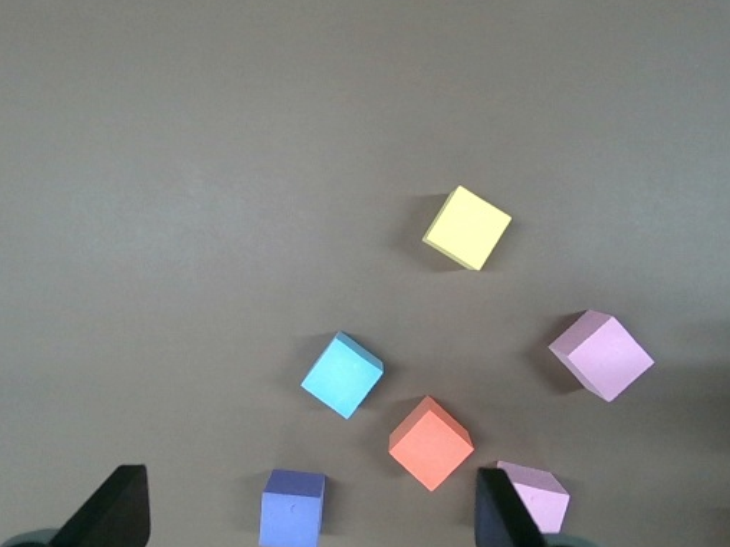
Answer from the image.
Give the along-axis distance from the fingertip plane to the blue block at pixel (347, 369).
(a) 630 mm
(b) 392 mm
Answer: b
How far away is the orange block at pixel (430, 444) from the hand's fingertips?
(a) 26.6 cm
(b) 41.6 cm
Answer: b
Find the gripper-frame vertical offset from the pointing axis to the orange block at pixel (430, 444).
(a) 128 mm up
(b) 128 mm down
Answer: b
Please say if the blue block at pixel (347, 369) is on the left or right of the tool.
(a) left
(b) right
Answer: b
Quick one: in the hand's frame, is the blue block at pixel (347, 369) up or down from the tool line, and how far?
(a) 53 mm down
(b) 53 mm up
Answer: a
